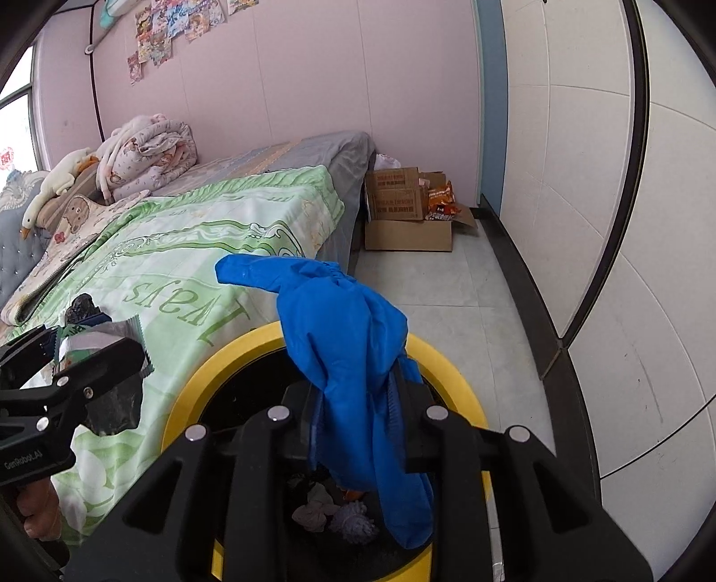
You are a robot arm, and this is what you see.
Tell me how far into the scene pixel (313, 100) sits, measured from the camera. [millimeters] Number only.
1259

Okay, pixel (226, 292) versus pixel (450, 123): which one's closer to the camera?
pixel (226, 292)

How far is pixel (450, 123) from pixel (226, 292)? [millimeters] Number only.
1445

Camera distance of pixel (549, 237)? [millimeters] Number only.
676

what's the real distance pixel (365, 464) to pixel (185, 172)
[millimeters] Number only.
1923

If I'm looking through this camera, how far away is pixel (365, 464)? [millimeters] Number only.
90

Determine the distance from pixel (363, 316) to pixel (313, 100). [millimeters] Number only.
1602

Need the closer of pixel (363, 316) and pixel (185, 172) to the camera.
pixel (363, 316)

